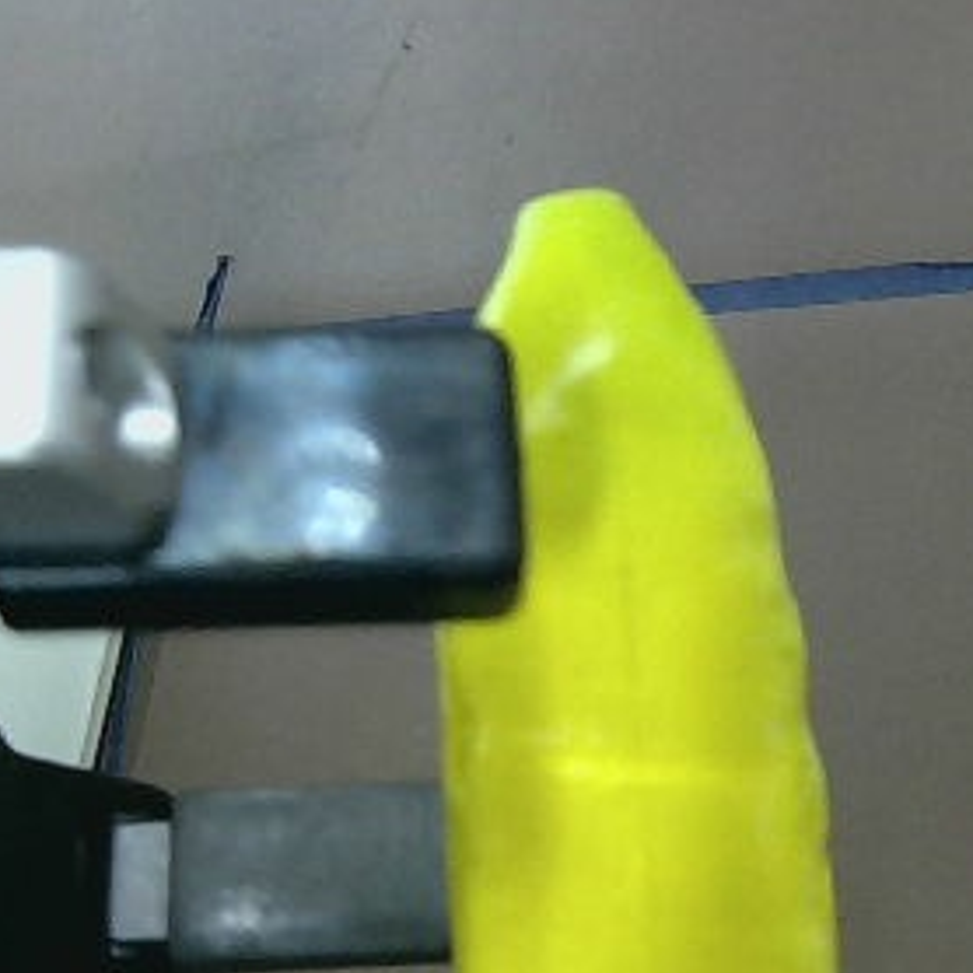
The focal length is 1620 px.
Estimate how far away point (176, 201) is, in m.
0.65
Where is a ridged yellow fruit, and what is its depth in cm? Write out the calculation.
Position in the image: (638, 806)
Opposite edges: (453, 864), (823, 840)
Span in pixels = √((823 - 453)² + (864 - 840)²) = 371 px
True span ≈ 3.2 cm
Depth = focal length × true span / span in pixels = 1620 × 3.2 / 371 = 14.0 cm
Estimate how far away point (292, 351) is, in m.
0.14
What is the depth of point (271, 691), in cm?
55.3
